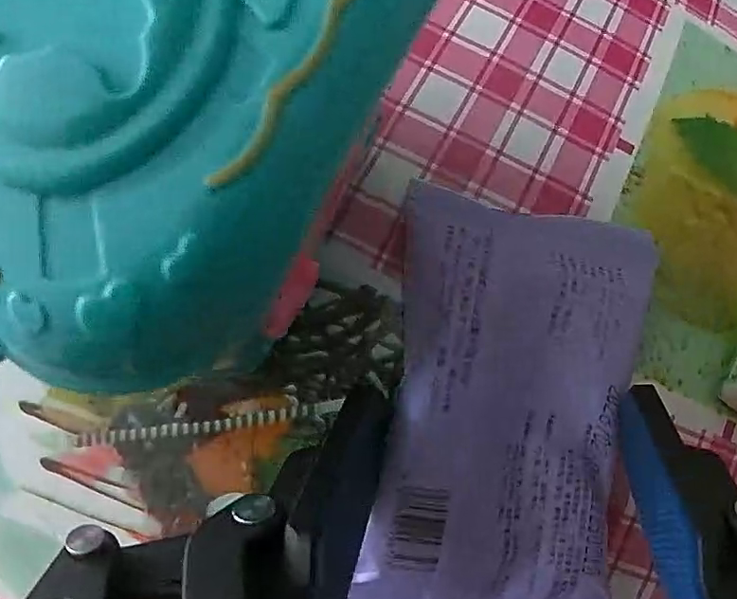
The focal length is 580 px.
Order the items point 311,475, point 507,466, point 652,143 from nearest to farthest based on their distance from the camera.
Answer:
point 311,475 → point 507,466 → point 652,143

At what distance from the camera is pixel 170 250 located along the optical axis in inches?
1.97

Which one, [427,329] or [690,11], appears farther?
[690,11]

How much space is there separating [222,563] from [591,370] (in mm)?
84

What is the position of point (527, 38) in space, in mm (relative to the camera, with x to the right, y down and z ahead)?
(43, -74, 149)

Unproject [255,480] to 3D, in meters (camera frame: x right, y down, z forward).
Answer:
(-0.027, 0.041, 0.128)

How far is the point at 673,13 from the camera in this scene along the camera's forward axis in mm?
152

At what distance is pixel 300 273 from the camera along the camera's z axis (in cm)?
10.1

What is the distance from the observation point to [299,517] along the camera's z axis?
0.083 m

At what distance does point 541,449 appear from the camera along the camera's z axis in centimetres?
11.5

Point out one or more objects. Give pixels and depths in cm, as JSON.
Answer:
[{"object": "purple soft packet", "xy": [520, 358], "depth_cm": 11.7}, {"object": "teal plastic case", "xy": [122, 74], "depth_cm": 5.0}]

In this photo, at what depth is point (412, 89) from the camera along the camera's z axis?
147 millimetres

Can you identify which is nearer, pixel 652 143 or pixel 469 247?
pixel 469 247

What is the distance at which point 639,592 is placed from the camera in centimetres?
12.2

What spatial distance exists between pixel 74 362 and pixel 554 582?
104mm

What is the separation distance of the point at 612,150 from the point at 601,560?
4.16 inches

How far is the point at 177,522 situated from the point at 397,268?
0.264 ft

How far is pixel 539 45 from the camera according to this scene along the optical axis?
0.149 m
